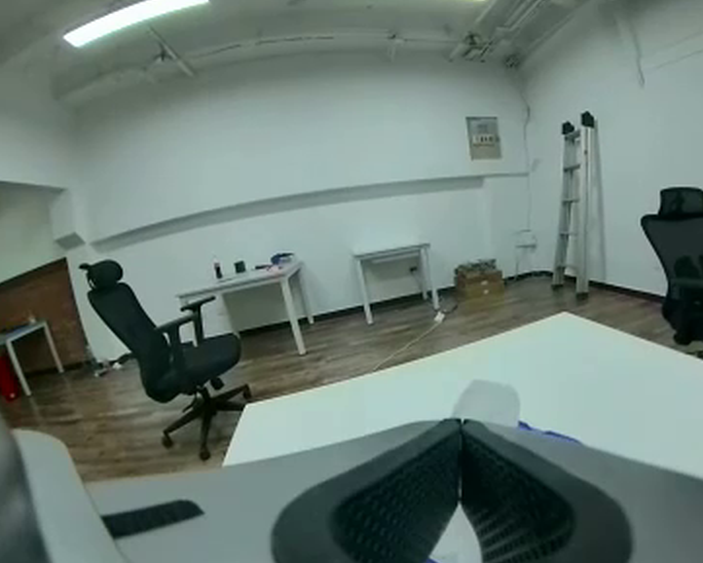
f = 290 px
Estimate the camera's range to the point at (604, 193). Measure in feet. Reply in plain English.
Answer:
6.5 feet from the camera.
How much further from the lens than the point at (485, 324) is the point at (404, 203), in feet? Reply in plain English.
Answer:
It's 3.2 feet farther away.
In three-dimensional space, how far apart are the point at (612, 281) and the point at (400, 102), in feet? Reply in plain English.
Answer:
It comes to 9.8 feet.
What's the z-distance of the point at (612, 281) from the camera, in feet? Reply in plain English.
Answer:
It's about 6.8 feet away.
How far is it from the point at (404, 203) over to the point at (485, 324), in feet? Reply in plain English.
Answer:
5.5 feet
